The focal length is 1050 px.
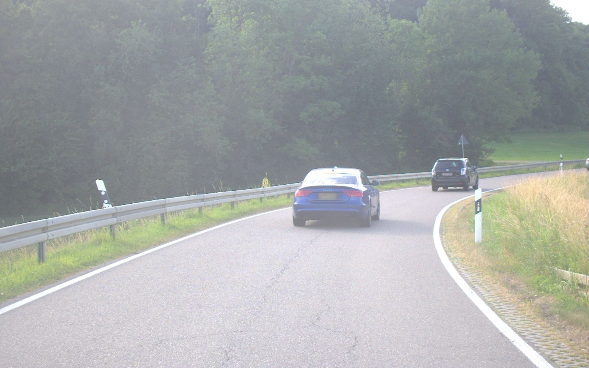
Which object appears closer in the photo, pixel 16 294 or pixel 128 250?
pixel 16 294

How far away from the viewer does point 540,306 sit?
11393mm

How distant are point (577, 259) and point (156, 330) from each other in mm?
6036

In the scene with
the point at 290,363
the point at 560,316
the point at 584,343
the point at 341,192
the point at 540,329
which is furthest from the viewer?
the point at 341,192

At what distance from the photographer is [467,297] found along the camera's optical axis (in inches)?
480

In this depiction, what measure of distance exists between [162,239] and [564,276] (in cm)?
911

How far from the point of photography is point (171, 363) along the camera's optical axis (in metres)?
8.01

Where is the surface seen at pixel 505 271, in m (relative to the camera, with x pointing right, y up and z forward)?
(2.99, -1.28, 14.75)

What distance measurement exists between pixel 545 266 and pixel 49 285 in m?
6.38

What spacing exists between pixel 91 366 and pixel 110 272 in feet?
22.1

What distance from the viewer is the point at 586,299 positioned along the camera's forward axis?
38.0 ft

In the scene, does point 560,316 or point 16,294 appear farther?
point 16,294

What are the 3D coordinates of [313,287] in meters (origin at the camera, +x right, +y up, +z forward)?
(0.26, -1.31, 12.96)

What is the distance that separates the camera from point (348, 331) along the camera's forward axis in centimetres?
964

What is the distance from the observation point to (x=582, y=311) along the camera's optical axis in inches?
423

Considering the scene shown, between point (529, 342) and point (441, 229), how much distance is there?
48.4 feet

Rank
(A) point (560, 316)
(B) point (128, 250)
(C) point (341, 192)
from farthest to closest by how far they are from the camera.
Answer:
1. (C) point (341, 192)
2. (B) point (128, 250)
3. (A) point (560, 316)

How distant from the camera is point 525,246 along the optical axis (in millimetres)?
15611

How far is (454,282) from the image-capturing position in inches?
541

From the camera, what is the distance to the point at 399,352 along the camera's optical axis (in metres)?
8.65

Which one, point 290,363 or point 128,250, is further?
point 128,250

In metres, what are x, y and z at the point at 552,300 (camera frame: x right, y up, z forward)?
(2.96, -1.36, 11.97)

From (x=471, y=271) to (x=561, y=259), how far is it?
5.75ft
